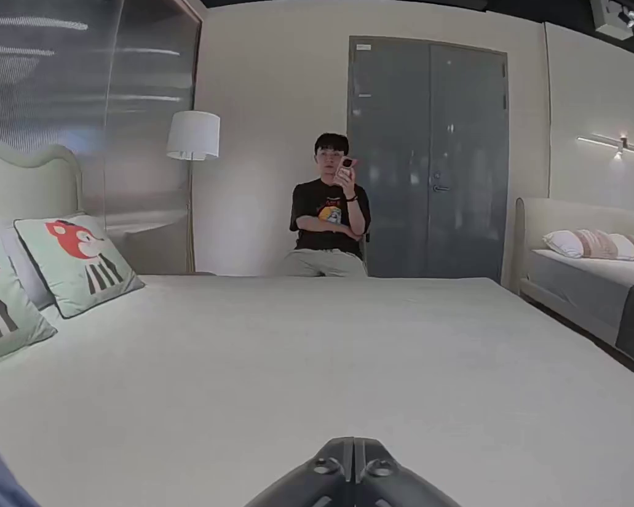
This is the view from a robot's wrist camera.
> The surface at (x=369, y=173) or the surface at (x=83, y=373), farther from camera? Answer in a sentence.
Of the surface at (x=369, y=173) and the surface at (x=83, y=373), the one farther from the camera is the surface at (x=369, y=173).
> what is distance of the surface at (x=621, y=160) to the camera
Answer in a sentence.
Measured from the camera, the surface at (x=621, y=160) is 256 centimetres away.
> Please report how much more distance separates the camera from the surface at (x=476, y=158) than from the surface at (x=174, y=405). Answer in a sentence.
The distance from the camera to the surface at (x=476, y=158) exceeds that to the surface at (x=174, y=405) by 229 centimetres.
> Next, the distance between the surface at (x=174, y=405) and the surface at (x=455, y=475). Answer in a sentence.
The actual distance between the surface at (x=174, y=405) and the surface at (x=455, y=475) is close to 43 centimetres.
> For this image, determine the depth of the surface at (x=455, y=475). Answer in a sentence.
The distance between the lens and the surface at (x=455, y=475) is 33 centimetres.
